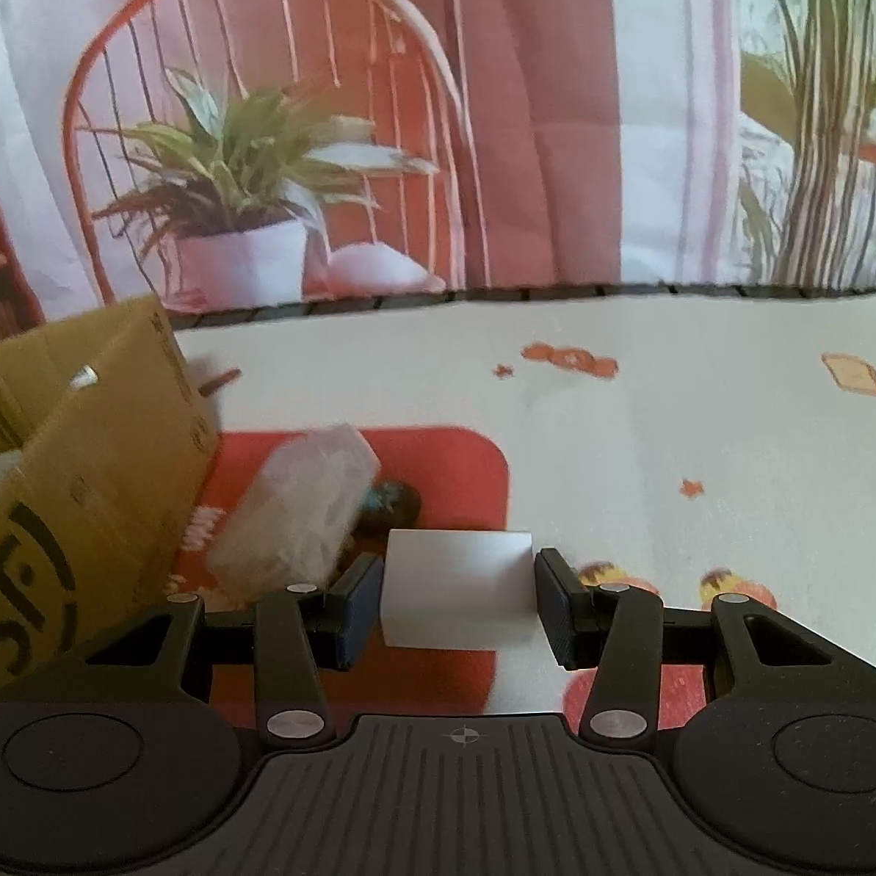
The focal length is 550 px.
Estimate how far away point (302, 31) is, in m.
0.32
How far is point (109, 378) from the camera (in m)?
0.20
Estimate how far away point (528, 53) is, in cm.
32.0
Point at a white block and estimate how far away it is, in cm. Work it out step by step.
Location: (459, 590)
Opposite edges: (461, 531), (461, 650)
Apparent span = 650 - 531 = 119 px
True span: about 3.2 cm
Distance = focal length * true span / apparent span = 550 * 3.2 / 119 = 14.8 cm
